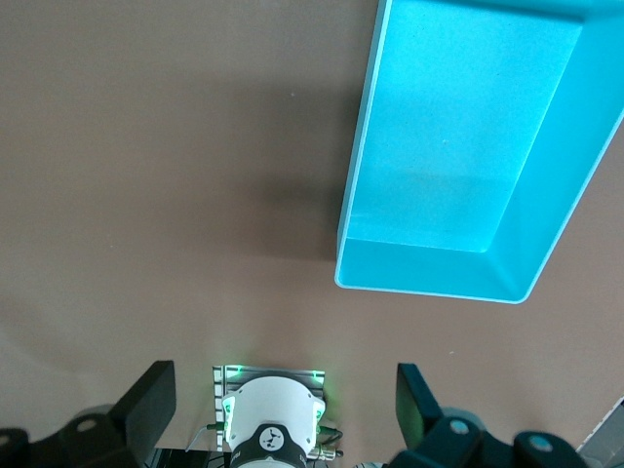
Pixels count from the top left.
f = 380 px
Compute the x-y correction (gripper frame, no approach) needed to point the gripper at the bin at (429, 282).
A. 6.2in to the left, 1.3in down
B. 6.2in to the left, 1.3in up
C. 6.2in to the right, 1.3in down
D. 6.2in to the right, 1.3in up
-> C. 6.2in to the right, 1.3in down
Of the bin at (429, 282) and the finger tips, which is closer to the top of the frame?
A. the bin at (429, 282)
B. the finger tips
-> A. the bin at (429, 282)
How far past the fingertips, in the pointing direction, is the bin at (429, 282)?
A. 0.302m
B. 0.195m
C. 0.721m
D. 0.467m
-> A. 0.302m
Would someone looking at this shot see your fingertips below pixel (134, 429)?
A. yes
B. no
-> B. no
